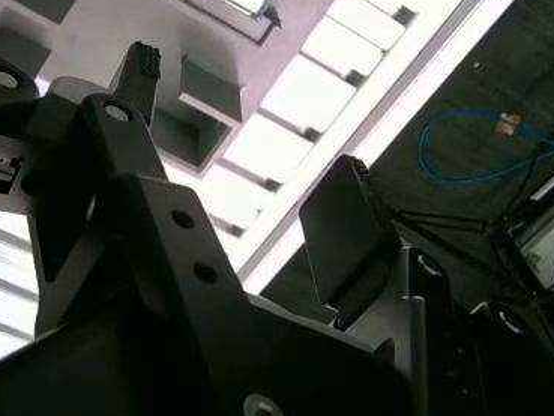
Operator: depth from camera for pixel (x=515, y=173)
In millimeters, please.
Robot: About 1428 mm
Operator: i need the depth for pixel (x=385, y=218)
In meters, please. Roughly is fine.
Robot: About 0.14 m
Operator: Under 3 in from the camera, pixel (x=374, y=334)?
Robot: No
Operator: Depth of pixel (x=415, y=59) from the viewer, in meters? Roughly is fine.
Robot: About 0.32 m
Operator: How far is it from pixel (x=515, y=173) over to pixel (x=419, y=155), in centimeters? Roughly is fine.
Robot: About 23 cm
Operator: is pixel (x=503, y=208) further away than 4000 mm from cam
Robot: No
